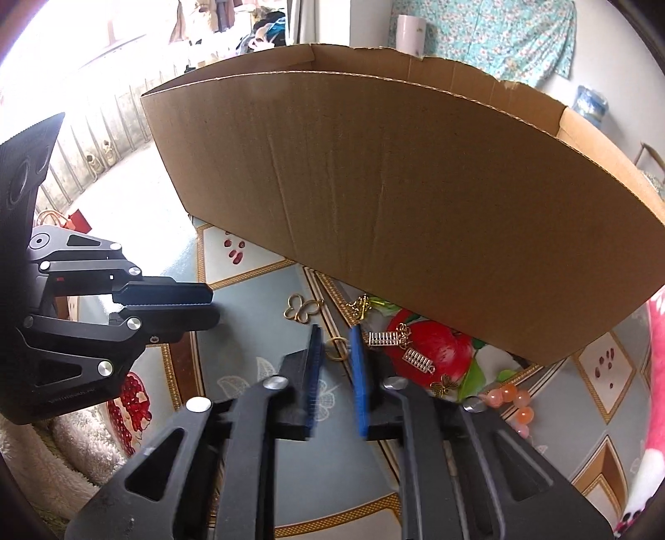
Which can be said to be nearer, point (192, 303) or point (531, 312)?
point (531, 312)

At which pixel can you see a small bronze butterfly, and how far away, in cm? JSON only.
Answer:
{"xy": [444, 385], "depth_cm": 11.4}

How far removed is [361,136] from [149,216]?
0.230 metres

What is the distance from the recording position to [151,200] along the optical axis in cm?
21.1

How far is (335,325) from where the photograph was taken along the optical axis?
0.443ft

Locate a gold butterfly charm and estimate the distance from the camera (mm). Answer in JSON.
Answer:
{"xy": [303, 308], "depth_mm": 141}

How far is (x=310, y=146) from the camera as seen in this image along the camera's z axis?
83 mm

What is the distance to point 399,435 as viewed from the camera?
0.068 m

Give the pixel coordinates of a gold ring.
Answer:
(339, 348)

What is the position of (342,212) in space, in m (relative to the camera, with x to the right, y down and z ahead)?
(0.001, -0.025, 0.103)

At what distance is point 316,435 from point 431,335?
80mm

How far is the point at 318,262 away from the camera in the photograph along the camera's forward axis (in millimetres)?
146

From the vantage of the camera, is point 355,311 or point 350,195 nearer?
point 350,195

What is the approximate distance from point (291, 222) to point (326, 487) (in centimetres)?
13.1

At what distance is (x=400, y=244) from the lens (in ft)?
0.332

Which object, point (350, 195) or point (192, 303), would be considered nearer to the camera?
point (350, 195)

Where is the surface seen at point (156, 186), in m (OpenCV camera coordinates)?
(-0.210, -0.100, 0.227)

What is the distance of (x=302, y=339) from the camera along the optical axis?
0.428ft

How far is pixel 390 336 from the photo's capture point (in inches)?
5.11

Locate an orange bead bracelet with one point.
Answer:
(509, 397)

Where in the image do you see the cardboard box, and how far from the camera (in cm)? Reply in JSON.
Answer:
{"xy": [415, 199], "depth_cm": 8.0}

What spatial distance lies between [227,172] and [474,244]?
12.1 centimetres
